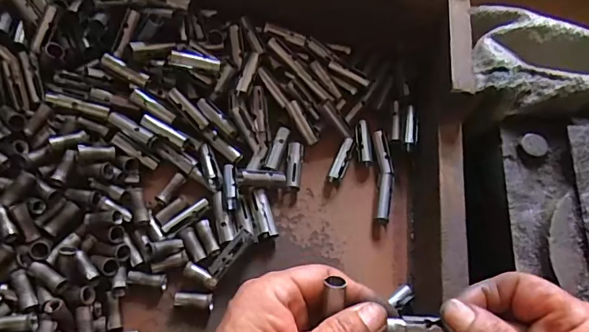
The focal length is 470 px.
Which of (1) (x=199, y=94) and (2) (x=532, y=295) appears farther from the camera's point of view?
(1) (x=199, y=94)

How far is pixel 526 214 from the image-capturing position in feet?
1.066

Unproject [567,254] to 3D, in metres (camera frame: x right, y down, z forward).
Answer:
(0.176, 0.057, 0.300)

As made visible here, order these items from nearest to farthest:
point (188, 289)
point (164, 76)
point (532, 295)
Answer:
point (532, 295) → point (188, 289) → point (164, 76)

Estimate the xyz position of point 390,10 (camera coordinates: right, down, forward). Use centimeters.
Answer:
(8.7, -14.1, 42.2)

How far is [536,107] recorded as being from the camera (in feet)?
1.135

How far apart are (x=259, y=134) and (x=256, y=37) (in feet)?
0.261

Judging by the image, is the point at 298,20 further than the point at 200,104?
Yes

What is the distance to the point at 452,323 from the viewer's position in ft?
0.752

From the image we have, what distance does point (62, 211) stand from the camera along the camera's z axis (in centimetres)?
31.8

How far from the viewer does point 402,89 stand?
38.0 centimetres

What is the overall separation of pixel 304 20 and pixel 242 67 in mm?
126

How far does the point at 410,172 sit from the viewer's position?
0.360 meters

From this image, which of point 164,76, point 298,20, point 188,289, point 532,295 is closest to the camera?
point 532,295

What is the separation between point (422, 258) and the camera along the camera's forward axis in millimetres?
334

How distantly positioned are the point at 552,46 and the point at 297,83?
0.205 metres

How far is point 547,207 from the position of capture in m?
0.322

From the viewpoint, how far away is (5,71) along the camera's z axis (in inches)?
12.91

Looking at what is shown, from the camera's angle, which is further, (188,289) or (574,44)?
(574,44)

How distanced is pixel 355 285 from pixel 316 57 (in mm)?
211

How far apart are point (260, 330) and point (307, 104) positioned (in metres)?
0.204

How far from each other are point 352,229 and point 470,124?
0.126m

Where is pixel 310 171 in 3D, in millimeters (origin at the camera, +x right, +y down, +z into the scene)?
(13, 4, 365)
